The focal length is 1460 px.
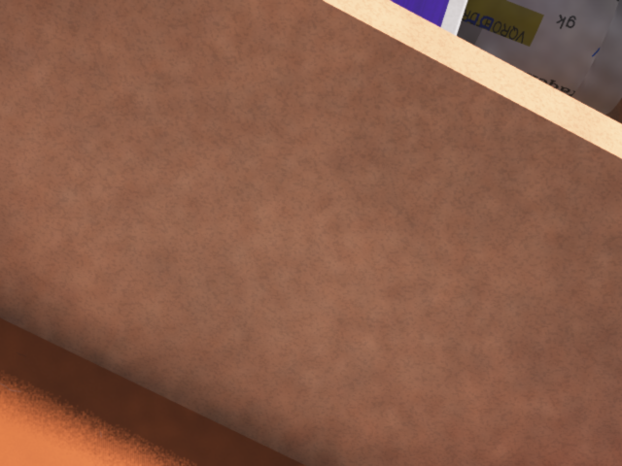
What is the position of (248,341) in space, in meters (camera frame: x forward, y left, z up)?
(0.456, 0.020, -0.034)

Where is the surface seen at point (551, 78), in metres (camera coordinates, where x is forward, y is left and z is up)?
(0.511, -0.084, 0.054)

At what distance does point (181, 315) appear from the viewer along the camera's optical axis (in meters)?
0.455

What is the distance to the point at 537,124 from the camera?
1.233 feet

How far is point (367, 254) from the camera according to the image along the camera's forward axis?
0.420 metres

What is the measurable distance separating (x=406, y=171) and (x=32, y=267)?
0.131m

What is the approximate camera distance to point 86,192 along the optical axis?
0.429 metres

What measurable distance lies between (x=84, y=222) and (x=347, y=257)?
81 mm

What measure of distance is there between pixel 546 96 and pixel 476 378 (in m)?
0.102

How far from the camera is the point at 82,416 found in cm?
46.5

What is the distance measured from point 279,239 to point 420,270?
0.042m

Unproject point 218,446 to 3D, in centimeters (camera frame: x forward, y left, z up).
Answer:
(48.0, 3.1, -7.0)

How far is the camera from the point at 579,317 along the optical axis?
0.417 m

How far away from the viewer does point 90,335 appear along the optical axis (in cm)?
47.1

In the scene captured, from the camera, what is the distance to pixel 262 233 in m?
0.424

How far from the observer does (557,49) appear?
19.73 inches
